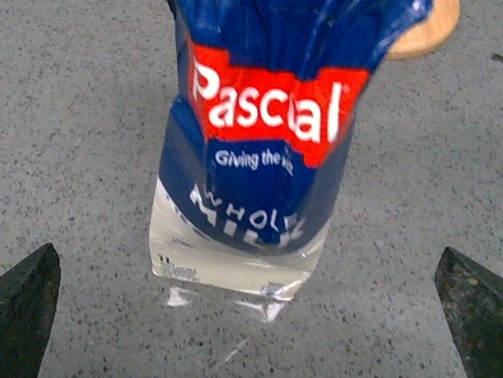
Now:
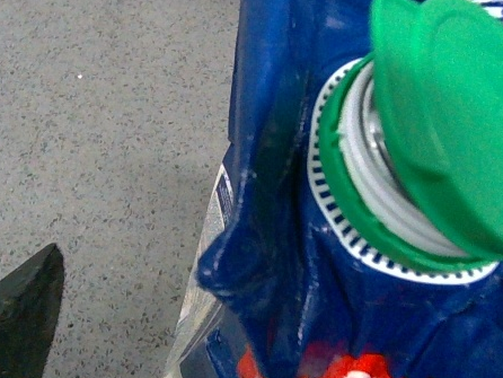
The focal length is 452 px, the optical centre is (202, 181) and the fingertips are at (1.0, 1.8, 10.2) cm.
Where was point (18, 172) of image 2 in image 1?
[18, 95]
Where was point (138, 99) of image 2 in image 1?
[125, 30]
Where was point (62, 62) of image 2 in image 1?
[53, 0]
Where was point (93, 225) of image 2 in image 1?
[88, 136]
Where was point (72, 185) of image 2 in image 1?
[68, 104]
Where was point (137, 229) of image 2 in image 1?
[128, 139]
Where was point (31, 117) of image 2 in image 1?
[27, 49]
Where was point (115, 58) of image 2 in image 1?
out of view
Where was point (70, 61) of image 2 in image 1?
out of view
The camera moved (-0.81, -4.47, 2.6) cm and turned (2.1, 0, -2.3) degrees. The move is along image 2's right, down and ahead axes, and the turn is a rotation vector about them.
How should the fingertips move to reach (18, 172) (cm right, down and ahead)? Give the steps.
In image 1: (18, 95)
Lens distortion: small
Without the rotation = (18, 95) rotated by (-2.1, 0, 2.3) degrees = (22, 105)
Disparity in y = 105 − 172 = -67 px
Pixels from centre = 105 − 181 = -76 px
Depth = (focal length × move down − pixels from centre × move ahead) / disparity = (452 × (-4.47) − (-76) × 2.6) / (-67) = (-2020.44 − (-197.6)) / (-67) = -1822.84 / (-67) = 27.2 cm
Right of the camera = (x − centre x) × depth / focal length = (18 − 202) × 27.2 / 452 = -11.1 cm
Down from the camera = (y − centre y) × depth / focal length = (172 − 181) × 27.2 / 452 = -0.5 cm
From the fingertips = (right, down, depth) − fingertips = (-11.1, -0.5, 27.2) − (1.0, 1.8, 10.2) = (-12.1, -2.3, 17.0) cm
If I closed now, would that point be between the fingertips? no
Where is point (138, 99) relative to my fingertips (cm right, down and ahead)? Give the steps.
In image 1: (125, 30)
Lens distortion: small
Without the rotation = (125, 30) rotated by (-2.1, 0, 2.3) degrees = (132, 45)
Disparity in y = 45 − 99 = -54 px
Pixels from centre = 45 − 181 = -136 px
Depth = (focal length × move down − pixels from centre × move ahead) / disparity = (452 × (-4.47) − (-136) × 2.6) / (-54) = (-2020.44 − (-353.6)) / (-54) = -1666.84 / (-54) = 30.9 cm
Right of the camera = (x − centre x) × depth / focal length = (138 − 202) × 30.9 / 452 = -4.4 cm
Down from the camera = (y − centre y) × depth / focal length = (99 − 181) × 30.9 / 452 = -5.6 cm
From the fingertips = (right, down, depth) − fingertips = (-4.4, -5.6, 30.9) − (1.0, 1.8, 10.2) = (-5.4, -7.4, 20.7) cm
If I closed now, would that point be between the fingertips? no
